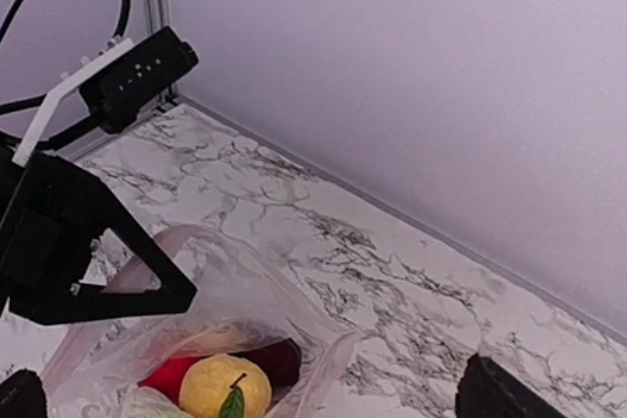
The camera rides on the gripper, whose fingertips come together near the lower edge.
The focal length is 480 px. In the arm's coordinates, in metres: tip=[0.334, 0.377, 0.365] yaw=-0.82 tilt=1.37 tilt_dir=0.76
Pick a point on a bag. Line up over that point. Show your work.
Bag: pixel (247, 306)
Spot straight below the gripper: below the image
Error right in the image ≈ -0.003 m
Error up in the image ≈ 0.269 m
Image right, in the arm's axes = (cos(yaw), sin(yaw)) = (cos(-0.82), sin(-0.82)) = (0.682, -0.731)
Image up, in the arm's axes = (-sin(yaw), cos(yaw)) = (0.731, 0.682)
Move = error right · image right + error up · image up = -0.003 · (0.682, -0.731) + 0.269 · (0.731, 0.682) = (0.195, 0.186) m
Target = tip + move = (0.334, 0.377) + (0.195, 0.186) = (0.529, 0.563) m
Length of the move = √(0.195² + 0.186²) = 0.269 m
Lined up to begin with (within 0.02 m)? 0.269 ≥ 0.02, so no
